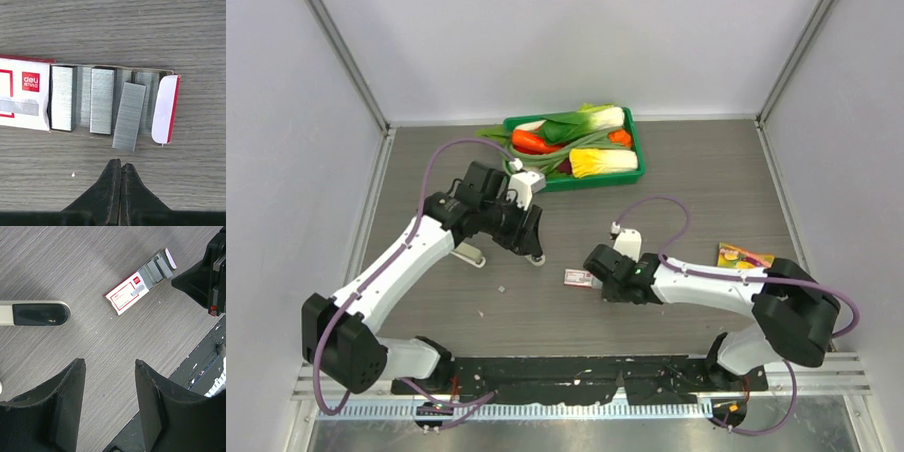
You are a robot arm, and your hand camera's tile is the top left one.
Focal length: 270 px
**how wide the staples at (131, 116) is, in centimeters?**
The breadth of the staples at (131, 116) is about 1.3 centimeters.

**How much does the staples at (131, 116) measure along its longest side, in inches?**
Judging from the image, the staples at (131, 116) is about 1.5 inches long.

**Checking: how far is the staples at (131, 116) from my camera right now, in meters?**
The z-distance from the camera to the staples at (131, 116) is 0.146 meters.

